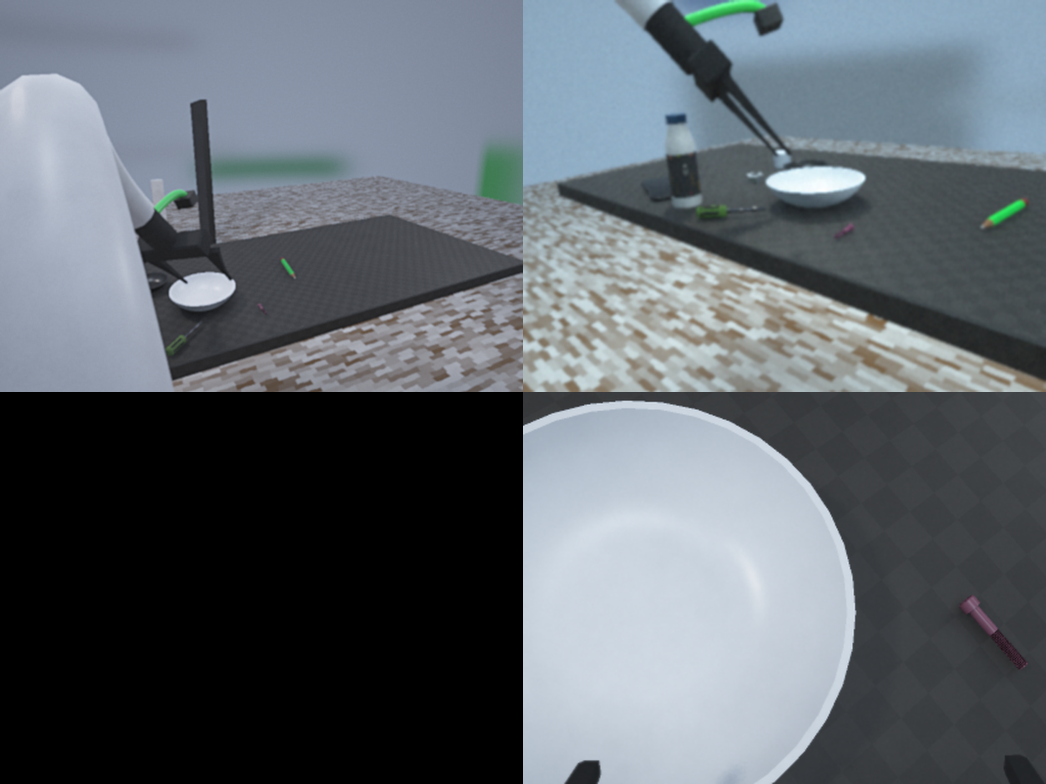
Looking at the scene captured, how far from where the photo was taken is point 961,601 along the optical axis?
26.1cm

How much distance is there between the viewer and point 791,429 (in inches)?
10.60

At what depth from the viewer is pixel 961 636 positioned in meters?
0.257

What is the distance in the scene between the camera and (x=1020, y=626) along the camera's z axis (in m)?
0.263

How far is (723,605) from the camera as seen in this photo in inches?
9.45

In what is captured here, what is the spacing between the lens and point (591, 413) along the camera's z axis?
8.64 inches

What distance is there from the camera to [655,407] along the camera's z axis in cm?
22.3

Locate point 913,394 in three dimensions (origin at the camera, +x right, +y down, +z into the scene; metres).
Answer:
(0.060, -0.090, 0.285)

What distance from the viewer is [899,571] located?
260 millimetres

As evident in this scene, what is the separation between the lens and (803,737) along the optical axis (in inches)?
7.94
